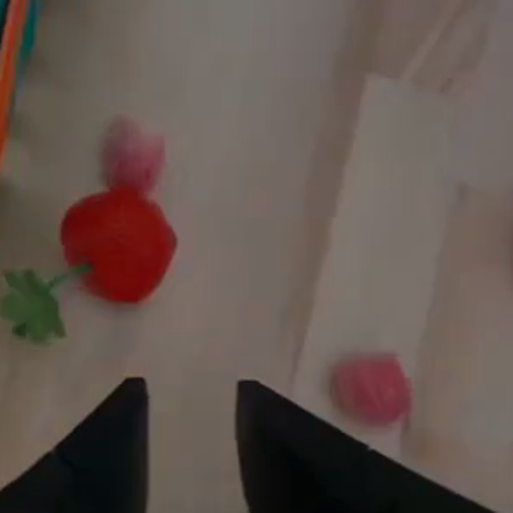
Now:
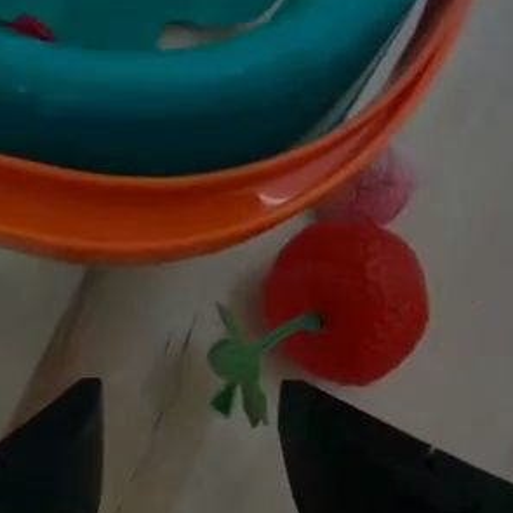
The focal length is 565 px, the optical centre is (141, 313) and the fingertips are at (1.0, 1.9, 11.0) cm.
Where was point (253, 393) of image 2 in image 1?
[54, 320]
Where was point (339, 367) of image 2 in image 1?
[116, 293]
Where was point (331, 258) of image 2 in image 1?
[90, 223]
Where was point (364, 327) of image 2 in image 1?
[121, 264]
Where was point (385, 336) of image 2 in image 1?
[136, 267]
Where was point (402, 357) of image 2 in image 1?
[160, 276]
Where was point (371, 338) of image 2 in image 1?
[128, 270]
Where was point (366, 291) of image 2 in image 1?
[115, 241]
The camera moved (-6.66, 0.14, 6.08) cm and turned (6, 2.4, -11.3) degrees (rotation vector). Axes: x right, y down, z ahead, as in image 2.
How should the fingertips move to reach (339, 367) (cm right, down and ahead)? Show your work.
Same point in image 1: (116, 293)
Lens distortion: small
With the camera's turn undone = (116, 293) rotated by (-6, -2.4, 11.3) degrees = (91, 345)
Parallax in x = 91 - 339 = -248 px
Pixels from centre = 91 - 141 = -50 px
Depth = (focal length * move right - pixels from centre * move ahead) / parallax = (565 * (-6.66) - (-50) * 6.08) / (-248) = (-3762.9 - (-304)) / (-248) = -3458.9 / (-248) = 13.9 cm
Right of the camera = (x - centre x) * depth / focal length = (339 - 141) * 13.9 / 565 = 4.9 cm
Down from the camera = (y - centre y) * depth / focal length = (367 - 313) * 13.9 / 565 = 1.3 cm
Offset = (right, down, depth) - fingertips = (4.9, 1.3, 13.9) - (1.0, 1.9, 11.0) = (3.9, -0.6, 2.9) cm
Would closing now pinch that exact spot? no
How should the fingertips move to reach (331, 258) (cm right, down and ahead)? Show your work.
Same point in image 1: (90, 223)
Lens distortion: small
With the camera's turn undone = (90, 223) rotated by (-6, -2.4, 11.3) degrees = (80, 272)
Parallax in x = 80 - 331 = -251 px
Pixels from centre = 80 - 141 = -61 px
Depth = (focal length * move right - pixels from centre * move ahead) / parallax = (565 * (-6.66) - (-61) * 6.08) / (-251) = (-3762.9 - (-370.88)) / (-251) = -3392.02 / (-251) = 13.5 cm
Right of the camera = (x - centre x) * depth / focal length = (331 - 141) * 13.5 / 565 = 4.5 cm
Down from the camera = (y - centre y) * depth / focal length = (258 - 313) * 13.5 / 565 = -1.3 cm
Offset = (right, down, depth) - fingertips = (4.5, -1.3, 13.5) - (1.0, 1.9, 11.0) = (3.5, -3.2, 2.5) cm
Would closing now pinch that exact spot? no
